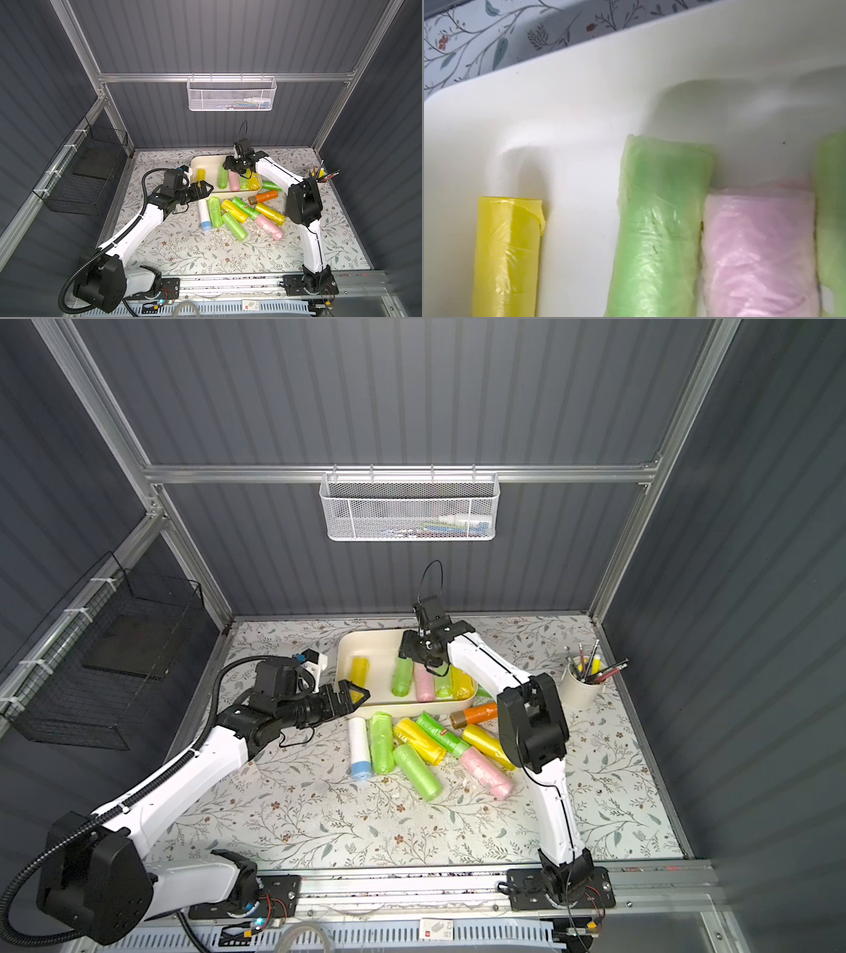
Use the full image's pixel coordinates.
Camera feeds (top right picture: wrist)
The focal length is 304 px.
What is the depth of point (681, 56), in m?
0.148
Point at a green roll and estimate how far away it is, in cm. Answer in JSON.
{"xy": [653, 272], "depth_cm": 14.9}
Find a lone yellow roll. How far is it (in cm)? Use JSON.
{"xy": [505, 267], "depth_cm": 21.1}
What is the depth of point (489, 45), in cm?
29.7
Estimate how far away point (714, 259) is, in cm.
14.3
